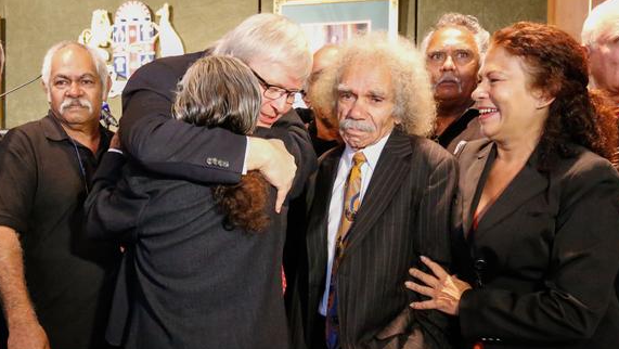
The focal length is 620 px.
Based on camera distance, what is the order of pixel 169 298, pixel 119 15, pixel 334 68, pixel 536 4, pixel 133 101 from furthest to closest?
pixel 119 15, pixel 536 4, pixel 334 68, pixel 133 101, pixel 169 298

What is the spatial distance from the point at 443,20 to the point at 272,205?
2578 mm

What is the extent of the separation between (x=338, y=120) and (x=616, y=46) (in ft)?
3.69

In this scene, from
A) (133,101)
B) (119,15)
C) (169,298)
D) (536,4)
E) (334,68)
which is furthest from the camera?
(119,15)

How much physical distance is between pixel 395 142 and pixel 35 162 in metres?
1.40

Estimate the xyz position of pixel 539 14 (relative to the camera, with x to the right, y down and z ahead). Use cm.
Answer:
(176, -123, 474)

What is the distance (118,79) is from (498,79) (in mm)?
4586

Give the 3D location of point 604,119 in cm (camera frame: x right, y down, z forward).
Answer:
(94, -17, 196)

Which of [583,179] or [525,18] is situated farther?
[525,18]

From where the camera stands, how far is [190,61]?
193 centimetres

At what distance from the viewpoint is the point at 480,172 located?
209cm

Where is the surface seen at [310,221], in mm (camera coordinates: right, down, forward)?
(4, 167, 2179)

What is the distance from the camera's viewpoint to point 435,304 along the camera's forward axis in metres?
1.95

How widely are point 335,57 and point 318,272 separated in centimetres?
84

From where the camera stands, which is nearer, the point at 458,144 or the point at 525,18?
the point at 458,144

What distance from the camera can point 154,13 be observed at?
5.76 m

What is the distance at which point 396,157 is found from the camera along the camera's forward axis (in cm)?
212

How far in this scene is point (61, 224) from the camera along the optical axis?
2.41m

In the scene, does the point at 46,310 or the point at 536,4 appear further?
the point at 536,4

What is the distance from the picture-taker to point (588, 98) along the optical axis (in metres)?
1.94

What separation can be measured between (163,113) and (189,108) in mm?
199

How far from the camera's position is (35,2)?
6.09 metres

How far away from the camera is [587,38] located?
8.27 ft
